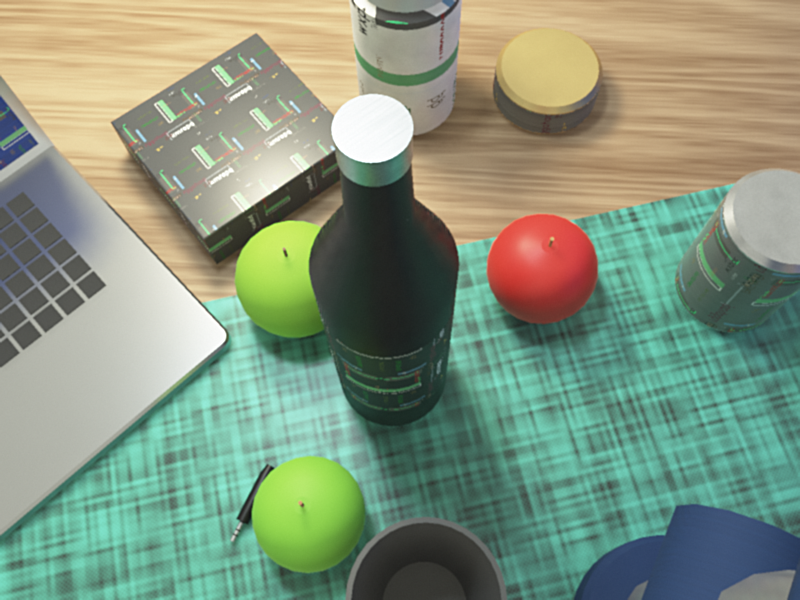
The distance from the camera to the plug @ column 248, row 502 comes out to 0.530 metres.
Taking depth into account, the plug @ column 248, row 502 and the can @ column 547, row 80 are 0.389 metres apart.
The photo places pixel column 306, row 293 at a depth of 0.524 metres.
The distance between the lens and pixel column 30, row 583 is 0.521 metres.
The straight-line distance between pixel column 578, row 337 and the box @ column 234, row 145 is 0.293 metres.
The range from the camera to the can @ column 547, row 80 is 0.628 metres.
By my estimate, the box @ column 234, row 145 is 0.600 metres from the camera.
